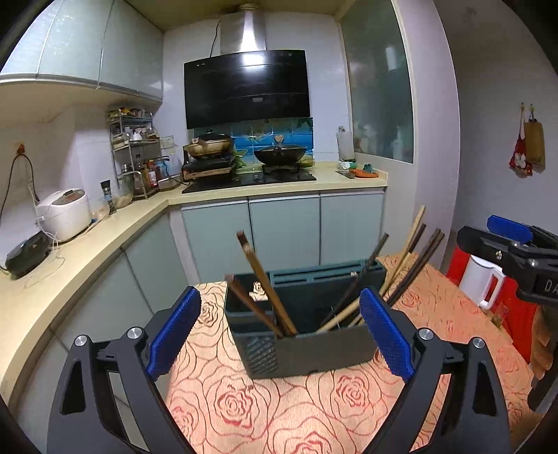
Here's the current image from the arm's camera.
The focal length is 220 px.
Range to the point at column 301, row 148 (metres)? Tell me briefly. About 1.172 m.
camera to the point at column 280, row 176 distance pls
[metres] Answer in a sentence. It's 1.223 m away.
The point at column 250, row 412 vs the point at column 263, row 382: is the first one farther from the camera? no
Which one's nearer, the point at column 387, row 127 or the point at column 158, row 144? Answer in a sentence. It's the point at column 387, row 127.
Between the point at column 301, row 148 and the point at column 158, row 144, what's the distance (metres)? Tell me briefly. Best guess: 1.056 m.
